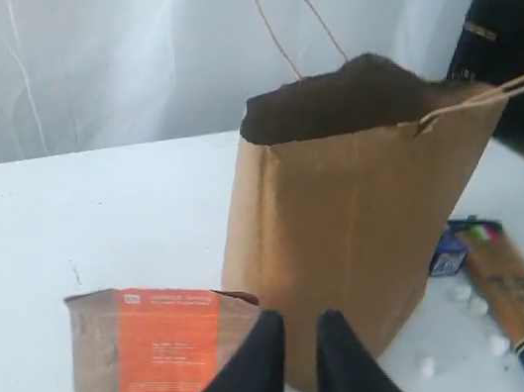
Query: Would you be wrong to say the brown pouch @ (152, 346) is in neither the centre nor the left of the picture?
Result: yes
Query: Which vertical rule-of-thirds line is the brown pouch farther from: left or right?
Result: right
